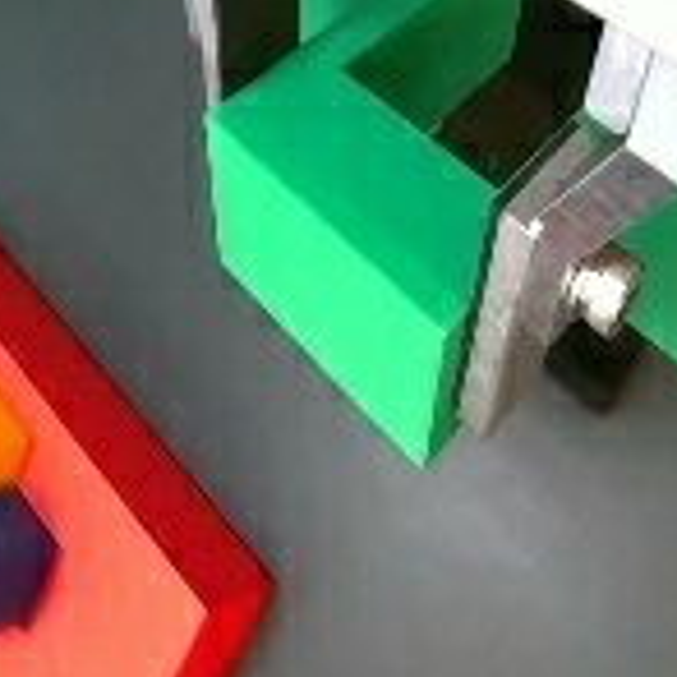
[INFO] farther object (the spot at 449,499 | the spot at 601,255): The spot at 449,499.
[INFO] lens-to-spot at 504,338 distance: 0.122 m.
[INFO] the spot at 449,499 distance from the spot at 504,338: 0.160 m.
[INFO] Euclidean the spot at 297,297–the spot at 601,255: 0.066 m.
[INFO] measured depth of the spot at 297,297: 0.158 m.
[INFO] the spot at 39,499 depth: 0.286 m.
